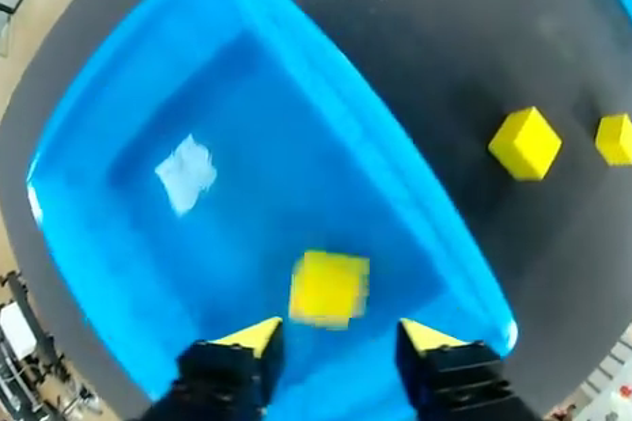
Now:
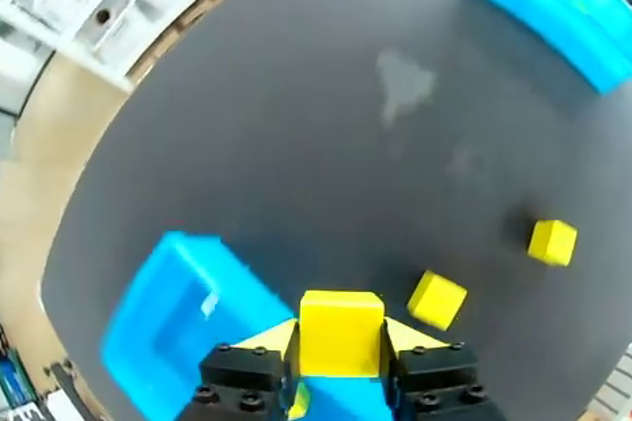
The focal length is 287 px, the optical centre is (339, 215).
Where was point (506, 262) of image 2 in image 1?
[579, 141]
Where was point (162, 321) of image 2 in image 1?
[128, 130]
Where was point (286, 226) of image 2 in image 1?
[351, 14]
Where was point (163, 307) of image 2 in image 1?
[139, 97]
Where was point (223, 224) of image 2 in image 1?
hidden
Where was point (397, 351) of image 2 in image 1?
on the gripper
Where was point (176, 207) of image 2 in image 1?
out of view
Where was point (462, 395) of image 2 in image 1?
on the gripper
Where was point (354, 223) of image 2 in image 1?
[437, 32]
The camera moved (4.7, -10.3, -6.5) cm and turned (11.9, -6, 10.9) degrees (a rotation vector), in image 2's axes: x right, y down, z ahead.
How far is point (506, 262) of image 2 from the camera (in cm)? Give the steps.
Same point in image 1: (579, 141)
Lens distortion: too large to triangulate
Depth by eye ≈ 21.6 cm
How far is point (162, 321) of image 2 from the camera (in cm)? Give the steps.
Same point in image 1: (128, 130)
Lens distortion: too large to triangulate
Depth by eye ≈ 23.0 cm
